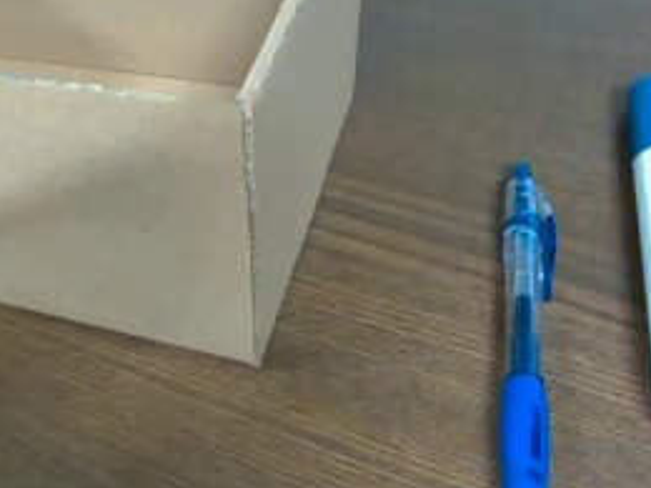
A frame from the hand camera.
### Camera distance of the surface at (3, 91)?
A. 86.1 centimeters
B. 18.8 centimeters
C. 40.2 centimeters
B

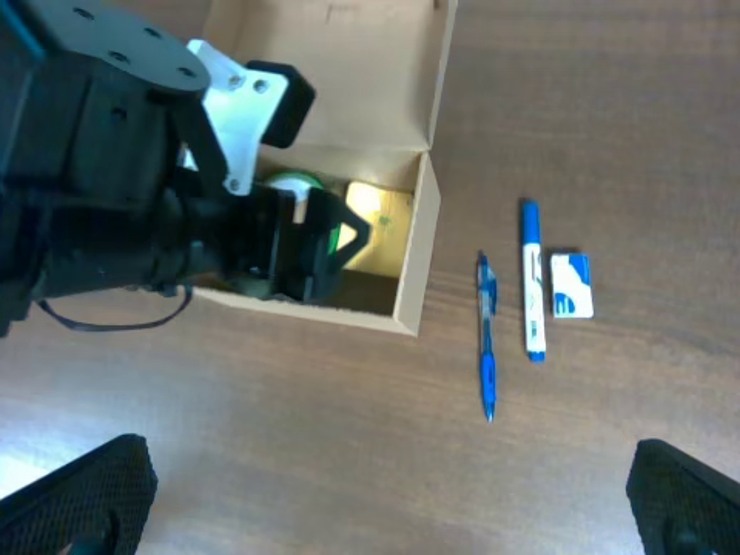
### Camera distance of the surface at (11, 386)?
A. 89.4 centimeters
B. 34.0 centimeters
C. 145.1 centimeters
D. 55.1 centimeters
D

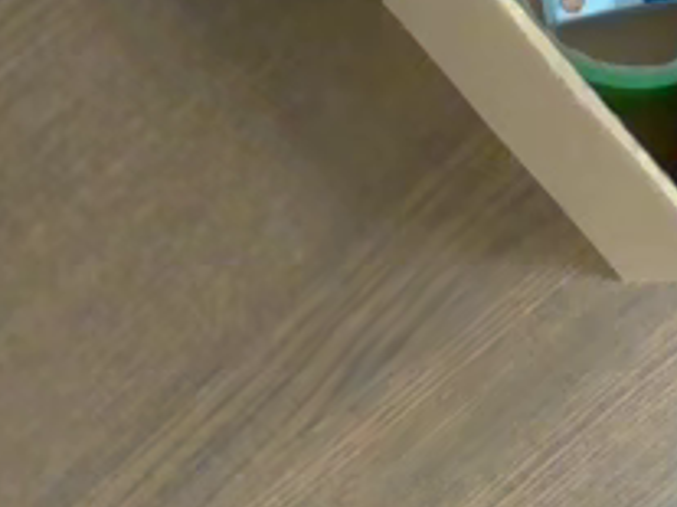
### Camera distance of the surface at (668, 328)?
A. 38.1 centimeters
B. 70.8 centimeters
A

